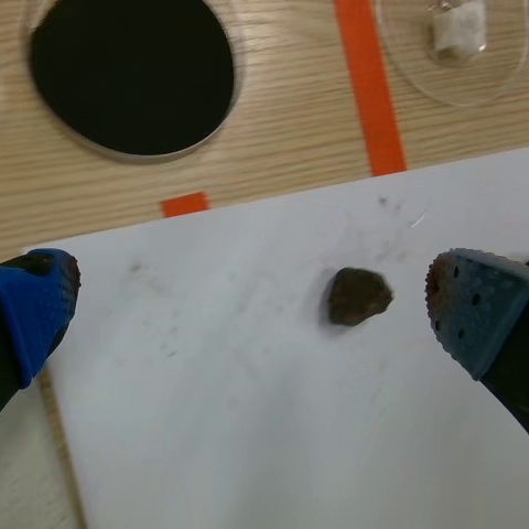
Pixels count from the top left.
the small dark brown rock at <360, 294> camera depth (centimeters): 18
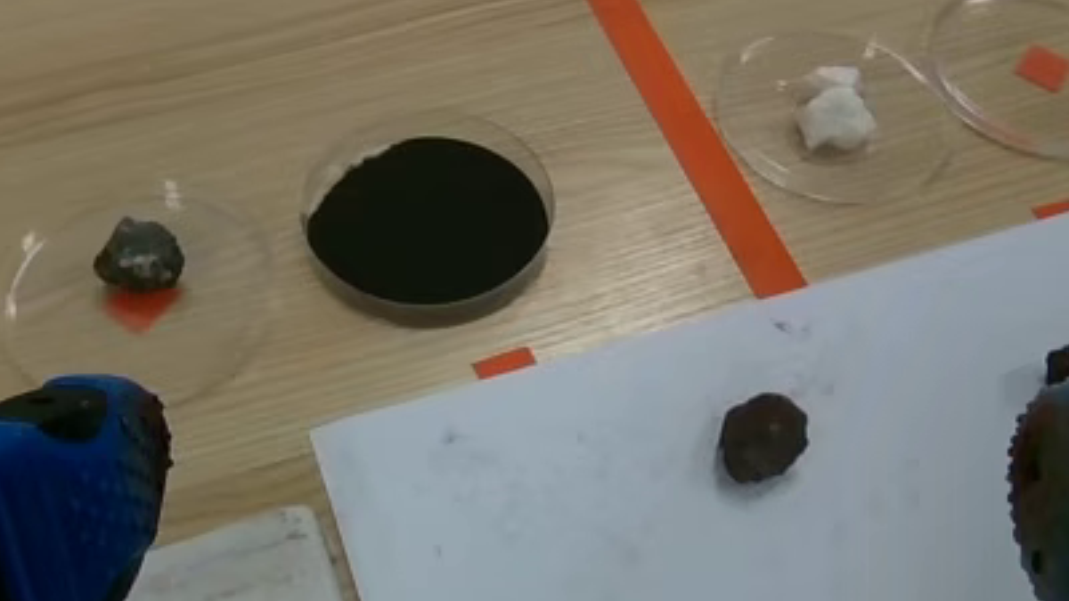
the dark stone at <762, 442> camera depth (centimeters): 32
